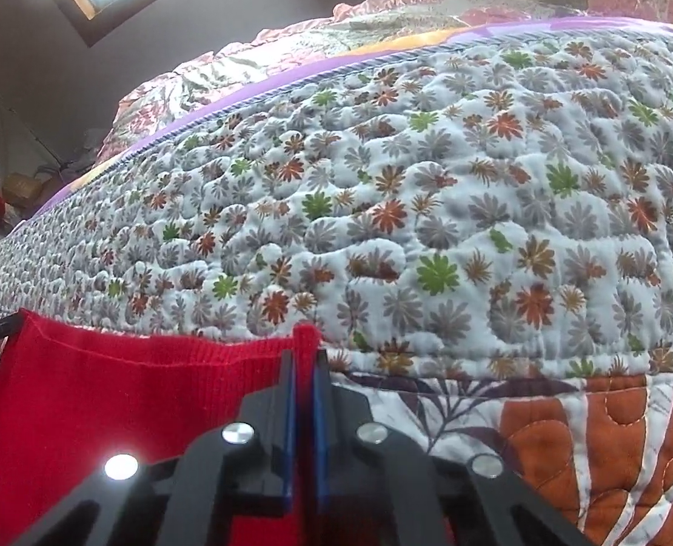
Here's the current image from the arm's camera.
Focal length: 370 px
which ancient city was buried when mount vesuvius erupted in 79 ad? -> pompeii was buried by the eruption, along with nearby herculaneum.
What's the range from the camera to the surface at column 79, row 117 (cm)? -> roughly 181.0 cm
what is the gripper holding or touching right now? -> the edge of the red knit fabric
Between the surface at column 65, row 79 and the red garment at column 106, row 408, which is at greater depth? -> the surface at column 65, row 79
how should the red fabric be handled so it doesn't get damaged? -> grip it gently by the edge and lift slowly so the knit doesn't stretch or snag.
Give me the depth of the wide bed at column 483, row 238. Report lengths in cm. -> roughly 11.7 cm
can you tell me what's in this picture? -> a black gripper is at a red piece of knit fabric lying on a quilted cover with a leaf and flower pattern, with more patterned fabric behind it.
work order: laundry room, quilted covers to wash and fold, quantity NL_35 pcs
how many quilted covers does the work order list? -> the work order lists NL_35 pcs of quilted covers.
